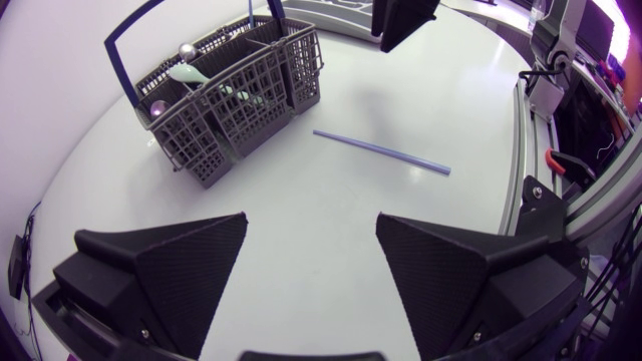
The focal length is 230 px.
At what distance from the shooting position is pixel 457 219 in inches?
7.90

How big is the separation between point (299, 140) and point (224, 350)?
0.258 metres

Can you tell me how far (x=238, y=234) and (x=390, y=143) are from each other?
0.735 feet

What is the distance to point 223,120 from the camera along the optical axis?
0.220 meters

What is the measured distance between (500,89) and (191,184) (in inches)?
21.76

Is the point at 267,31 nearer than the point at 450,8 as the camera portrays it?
Yes

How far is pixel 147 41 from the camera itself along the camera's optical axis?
488 mm

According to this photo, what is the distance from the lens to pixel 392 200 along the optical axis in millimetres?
225

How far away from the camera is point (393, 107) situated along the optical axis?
303 millimetres

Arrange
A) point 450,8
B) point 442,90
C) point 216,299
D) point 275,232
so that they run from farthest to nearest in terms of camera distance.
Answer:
1. point 450,8
2. point 442,90
3. point 275,232
4. point 216,299

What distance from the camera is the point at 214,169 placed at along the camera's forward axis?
0.828ft

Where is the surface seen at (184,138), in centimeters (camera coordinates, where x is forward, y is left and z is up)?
(20.0, 12.7, 2.5)

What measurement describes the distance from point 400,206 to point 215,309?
199 millimetres

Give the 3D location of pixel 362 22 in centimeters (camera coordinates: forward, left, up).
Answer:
(46.3, -12.3, 34.1)

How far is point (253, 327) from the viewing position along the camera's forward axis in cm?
16.6

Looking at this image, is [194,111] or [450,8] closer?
[194,111]

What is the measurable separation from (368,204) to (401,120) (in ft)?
0.435

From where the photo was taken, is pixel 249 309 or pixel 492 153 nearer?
pixel 249 309

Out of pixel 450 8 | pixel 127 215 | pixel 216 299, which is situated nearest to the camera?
pixel 216 299

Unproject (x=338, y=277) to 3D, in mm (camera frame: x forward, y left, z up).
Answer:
(188, -25, -103)

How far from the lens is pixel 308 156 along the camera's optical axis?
27.1 cm

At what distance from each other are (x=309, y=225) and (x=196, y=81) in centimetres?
20.0

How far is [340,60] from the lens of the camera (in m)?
0.391
